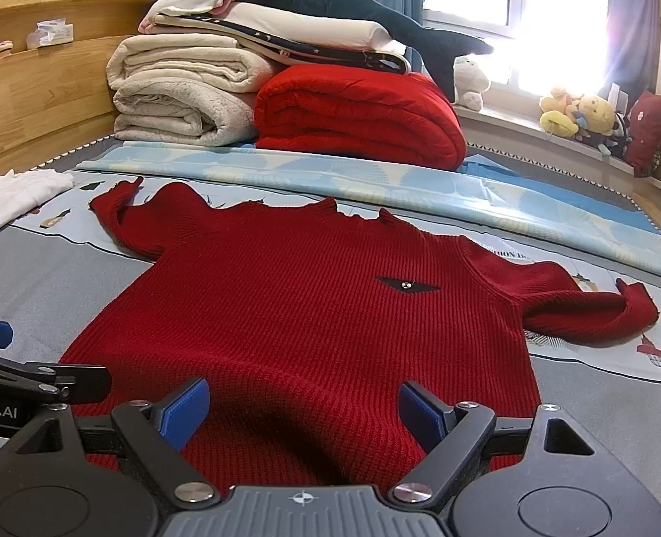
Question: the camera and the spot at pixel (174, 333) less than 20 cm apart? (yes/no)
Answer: No

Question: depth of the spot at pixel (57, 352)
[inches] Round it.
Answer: 13 in, roughly.

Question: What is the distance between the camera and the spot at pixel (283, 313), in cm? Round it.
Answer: 42 cm.

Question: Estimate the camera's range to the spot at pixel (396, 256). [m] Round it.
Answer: It's 0.55 m away.

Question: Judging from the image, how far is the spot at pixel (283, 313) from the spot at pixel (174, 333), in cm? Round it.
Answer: It's about 12 cm.

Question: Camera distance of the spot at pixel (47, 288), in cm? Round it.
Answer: 44 cm, roughly.

